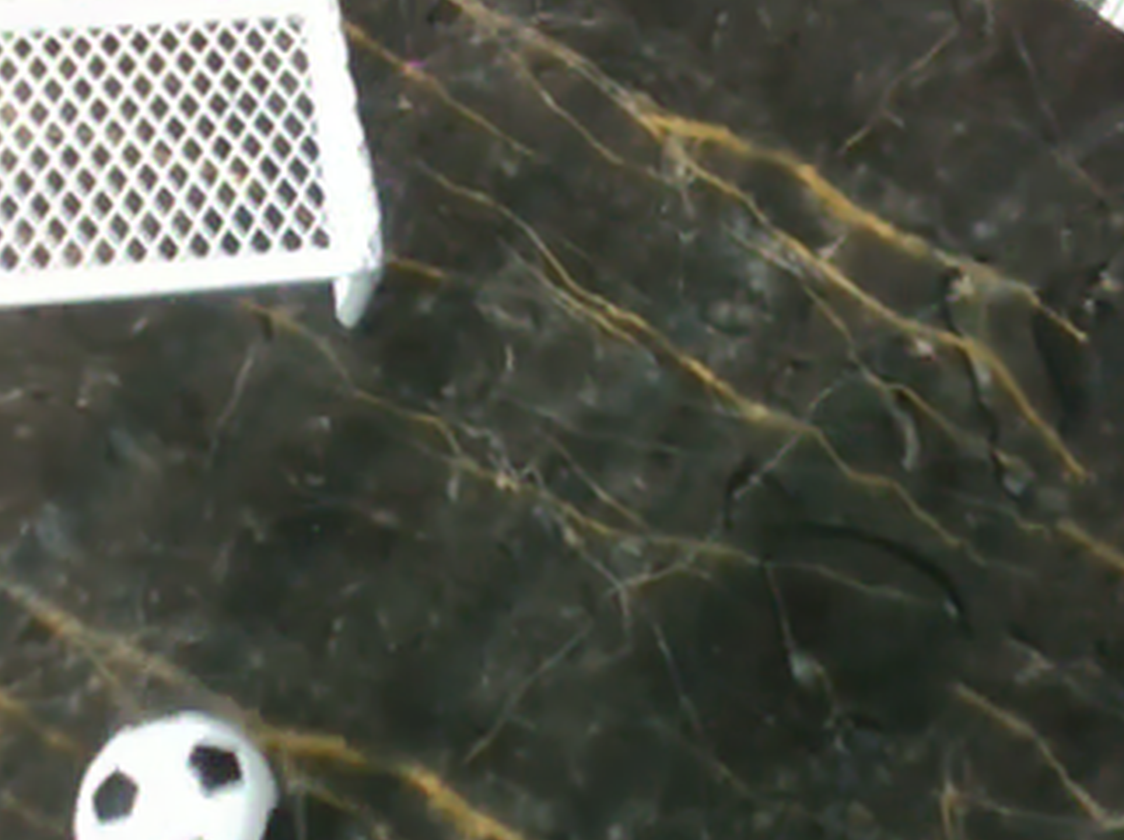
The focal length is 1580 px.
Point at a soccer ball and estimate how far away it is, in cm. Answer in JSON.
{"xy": [180, 785], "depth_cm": 27.6}
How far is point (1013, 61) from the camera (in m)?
0.33
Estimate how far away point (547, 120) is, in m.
0.32
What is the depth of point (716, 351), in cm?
32.2
